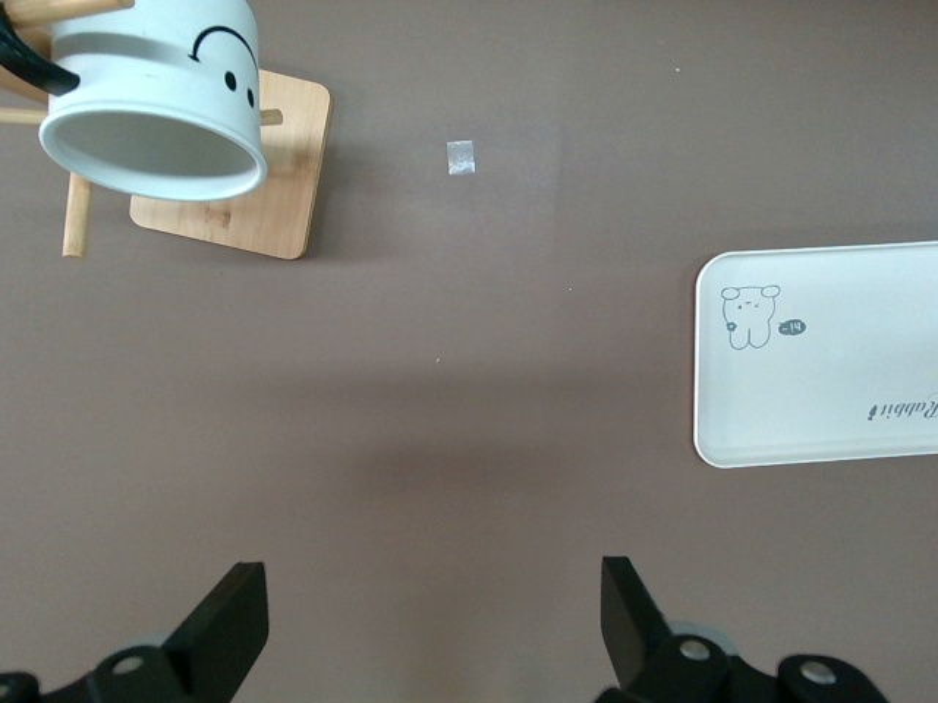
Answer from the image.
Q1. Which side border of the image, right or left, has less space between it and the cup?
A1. left

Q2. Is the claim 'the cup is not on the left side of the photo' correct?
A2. no

